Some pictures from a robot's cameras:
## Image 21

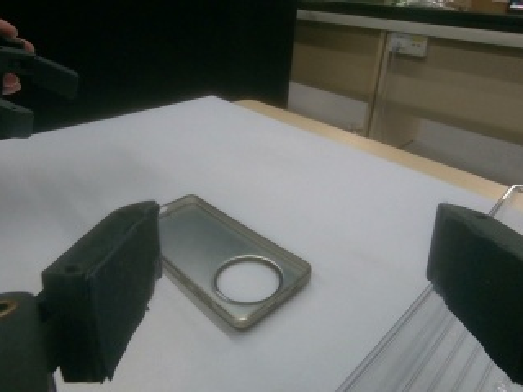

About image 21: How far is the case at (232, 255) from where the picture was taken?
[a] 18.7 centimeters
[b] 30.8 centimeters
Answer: [b]
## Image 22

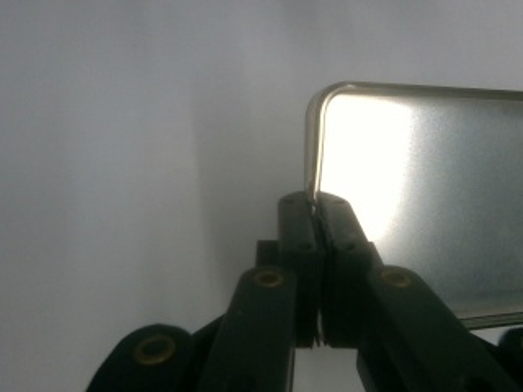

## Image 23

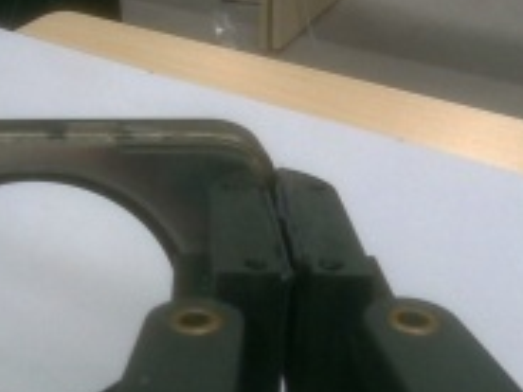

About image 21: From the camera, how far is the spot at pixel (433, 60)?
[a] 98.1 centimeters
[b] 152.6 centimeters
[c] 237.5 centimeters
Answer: [b]
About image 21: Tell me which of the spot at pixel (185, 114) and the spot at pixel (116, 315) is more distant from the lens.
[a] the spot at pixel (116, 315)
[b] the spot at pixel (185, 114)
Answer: [b]
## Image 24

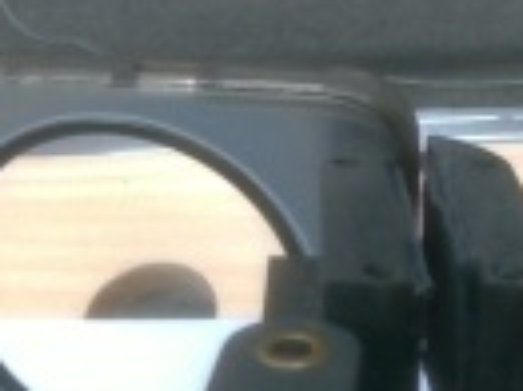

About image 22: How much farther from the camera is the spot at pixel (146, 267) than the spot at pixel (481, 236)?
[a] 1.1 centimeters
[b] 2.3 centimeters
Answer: [b]
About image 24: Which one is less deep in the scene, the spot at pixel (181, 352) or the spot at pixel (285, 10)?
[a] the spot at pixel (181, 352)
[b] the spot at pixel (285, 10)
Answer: [a]
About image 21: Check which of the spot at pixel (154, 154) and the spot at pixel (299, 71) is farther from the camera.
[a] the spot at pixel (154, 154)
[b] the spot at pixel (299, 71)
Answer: [b]
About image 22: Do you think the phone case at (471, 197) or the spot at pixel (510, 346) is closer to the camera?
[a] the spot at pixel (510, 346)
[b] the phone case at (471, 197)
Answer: [a]
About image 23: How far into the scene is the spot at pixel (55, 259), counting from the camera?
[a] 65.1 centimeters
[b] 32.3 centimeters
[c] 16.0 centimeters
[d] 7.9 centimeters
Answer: [b]
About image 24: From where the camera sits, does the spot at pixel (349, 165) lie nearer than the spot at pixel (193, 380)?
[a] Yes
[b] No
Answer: [a]
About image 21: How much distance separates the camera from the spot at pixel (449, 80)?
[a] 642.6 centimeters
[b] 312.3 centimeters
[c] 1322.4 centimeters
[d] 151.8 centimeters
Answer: [d]
